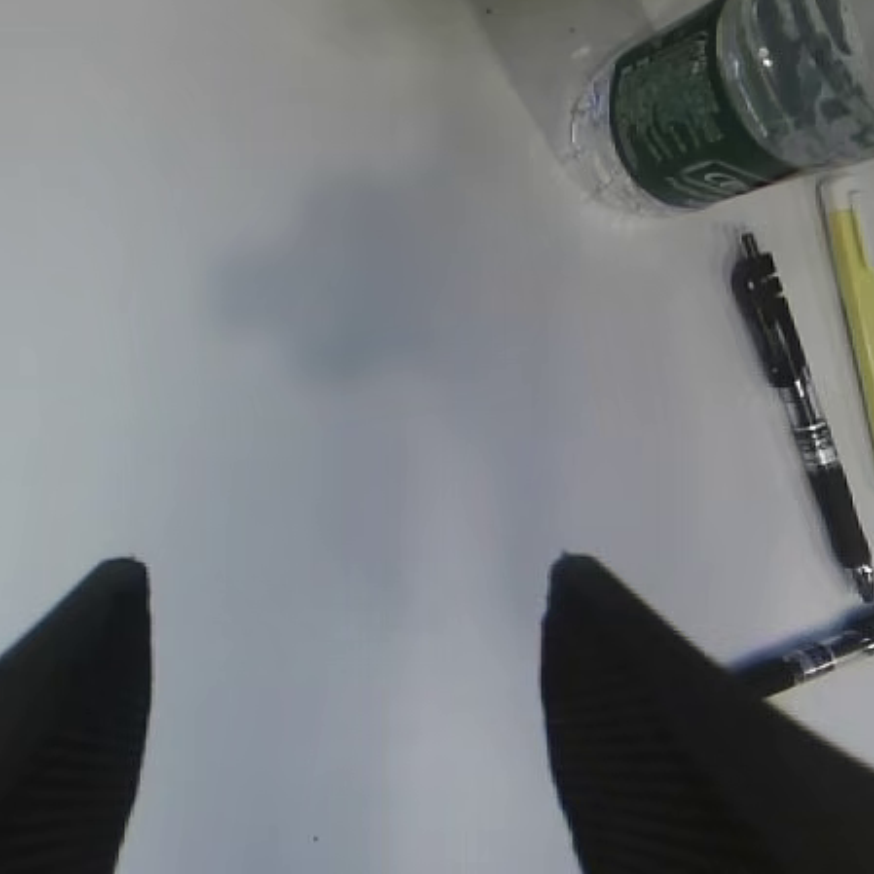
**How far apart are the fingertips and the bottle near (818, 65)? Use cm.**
19.4 centimetres.

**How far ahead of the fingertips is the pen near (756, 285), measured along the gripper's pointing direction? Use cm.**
23.7 centimetres.

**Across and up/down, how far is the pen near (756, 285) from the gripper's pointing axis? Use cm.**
15.0 centimetres right and 2.2 centimetres down.

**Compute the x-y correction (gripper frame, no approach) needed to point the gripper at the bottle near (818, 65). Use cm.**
11.5 centimetres right and 5.9 centimetres up.

